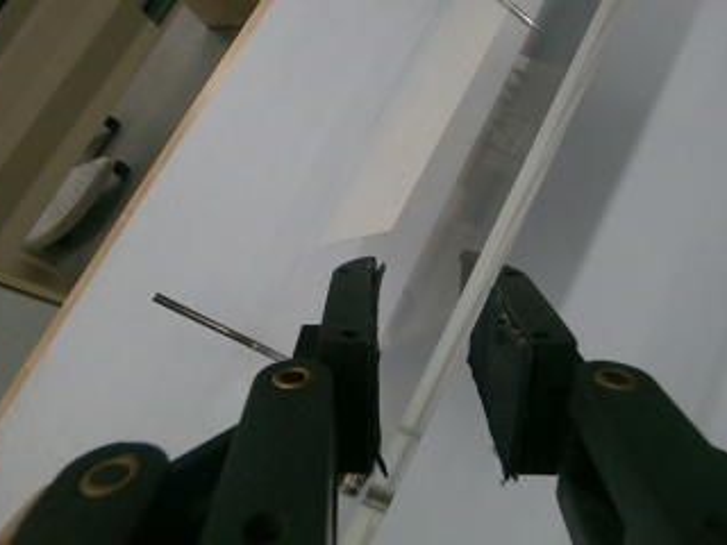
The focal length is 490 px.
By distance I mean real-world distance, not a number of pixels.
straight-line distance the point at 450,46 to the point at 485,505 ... 27.8 centimetres
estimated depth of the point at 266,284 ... 33.0 centimetres
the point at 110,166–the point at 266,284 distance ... 169.5 centimetres
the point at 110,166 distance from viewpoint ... 175.5 centimetres
